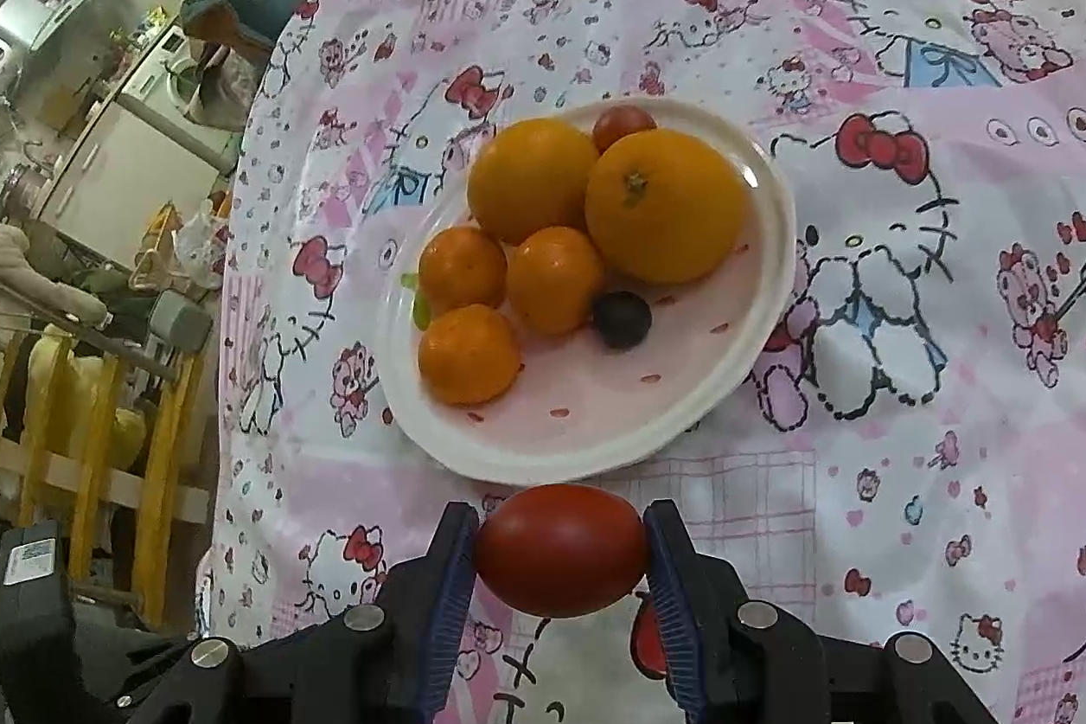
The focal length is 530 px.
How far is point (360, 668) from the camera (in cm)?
6.6
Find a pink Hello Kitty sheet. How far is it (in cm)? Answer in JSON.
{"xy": [939, 502], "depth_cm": 13.1}
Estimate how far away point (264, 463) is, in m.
0.280
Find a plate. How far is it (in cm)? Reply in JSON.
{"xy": [584, 409], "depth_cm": 21.4}
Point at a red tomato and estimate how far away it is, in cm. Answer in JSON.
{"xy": [560, 549], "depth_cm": 10.9}
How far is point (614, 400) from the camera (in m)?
0.209
